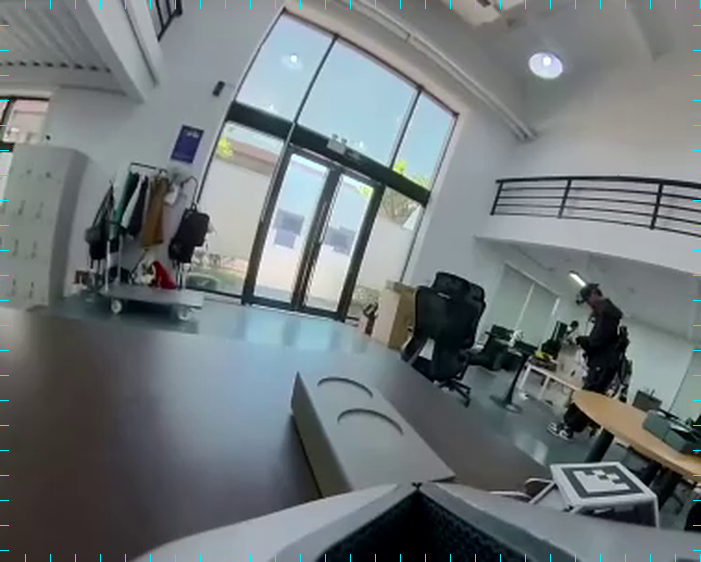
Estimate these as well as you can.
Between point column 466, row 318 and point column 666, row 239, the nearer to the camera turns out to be point column 466, row 318.
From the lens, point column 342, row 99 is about 448 centimetres away.
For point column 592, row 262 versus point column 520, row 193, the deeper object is point column 520, row 193.
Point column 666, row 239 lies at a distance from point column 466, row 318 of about 337 centimetres.
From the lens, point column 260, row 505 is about 24 centimetres away.
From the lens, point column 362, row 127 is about 470 centimetres away.
